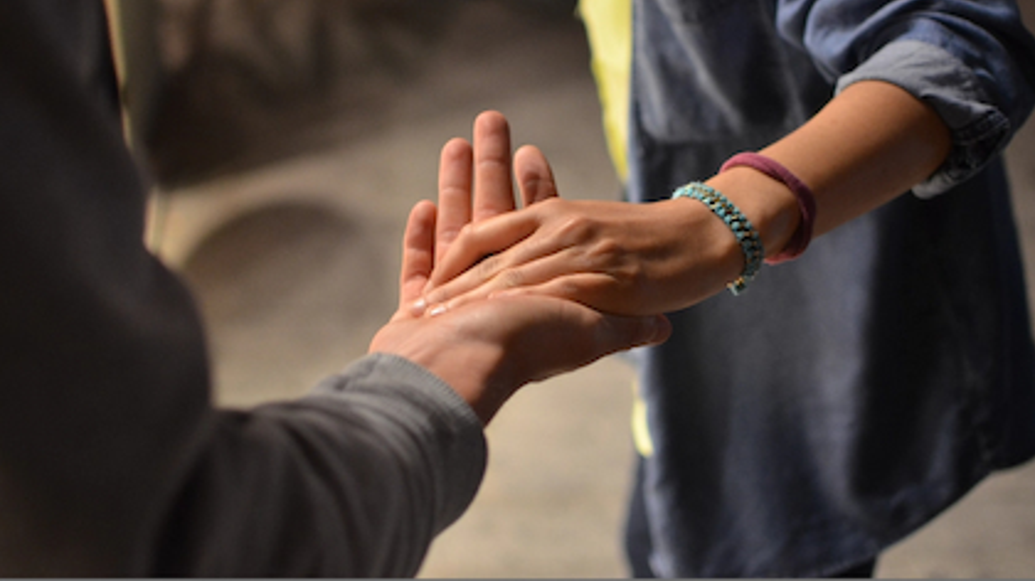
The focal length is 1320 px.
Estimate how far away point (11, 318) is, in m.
0.517
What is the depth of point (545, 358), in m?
0.762
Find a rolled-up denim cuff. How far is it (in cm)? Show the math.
Position in the image: (947, 102)
Edge pixels: (888, 45), (986, 161)
Apparent span = √((986 - 888)² + (161 - 45)²) = 152 px
Physical span ≈ 9.8 cm
Depth = focal length · physical span / apparent span = 1320 · 9.8 / 152 = 85.1 cm
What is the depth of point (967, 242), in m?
1.090
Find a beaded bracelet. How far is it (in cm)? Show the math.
Position in the image: (735, 227)
Edge pixels: (701, 183), (757, 272)
Apparent span = √((757 - 701)² + (272 - 183)²) = 105 px
Physical span ≈ 6.7 cm
Depth = focal length · physical span / apparent span = 1320 · 6.7 / 105 = 84.2 cm
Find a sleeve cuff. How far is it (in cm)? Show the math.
Position in the image: (427, 422)
Edge pixels: (368, 355), (476, 493)
Apparent span = √((476 - 368)² + (493 - 355)²) = 175 px
Physical span ≈ 8.7 cm
Depth = focal length · physical span / apparent span = 1320 · 8.7 / 175 = 65.6 cm
